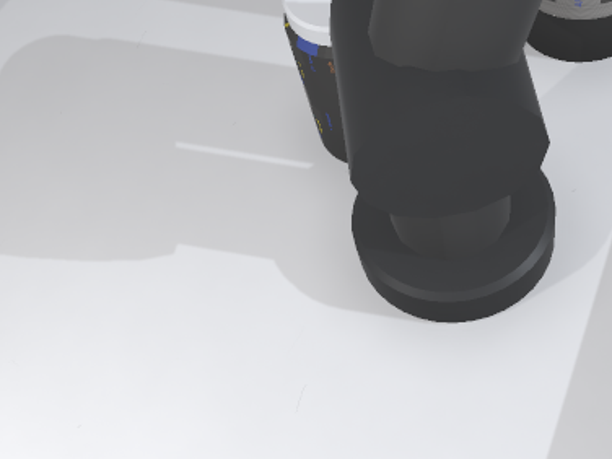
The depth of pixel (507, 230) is 0.527 m.
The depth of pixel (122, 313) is 0.595 m.
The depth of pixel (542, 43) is 0.623 m.
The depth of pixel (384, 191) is 0.436 m.
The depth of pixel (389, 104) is 0.396 m.
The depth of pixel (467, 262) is 0.521 m.
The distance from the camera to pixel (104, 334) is 0.589 m.
